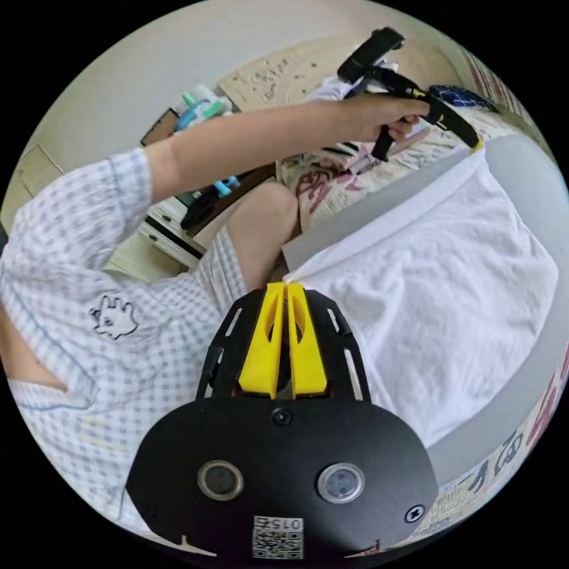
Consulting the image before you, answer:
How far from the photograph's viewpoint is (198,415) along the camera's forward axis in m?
0.042

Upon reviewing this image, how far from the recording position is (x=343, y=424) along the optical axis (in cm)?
4.1

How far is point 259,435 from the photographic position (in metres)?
0.039

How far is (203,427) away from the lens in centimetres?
3.9

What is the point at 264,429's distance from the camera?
4.1cm

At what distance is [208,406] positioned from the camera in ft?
0.150

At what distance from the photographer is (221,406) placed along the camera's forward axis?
4.6 centimetres

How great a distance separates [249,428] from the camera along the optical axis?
1.60 inches

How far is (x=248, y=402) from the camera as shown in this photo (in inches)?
1.89
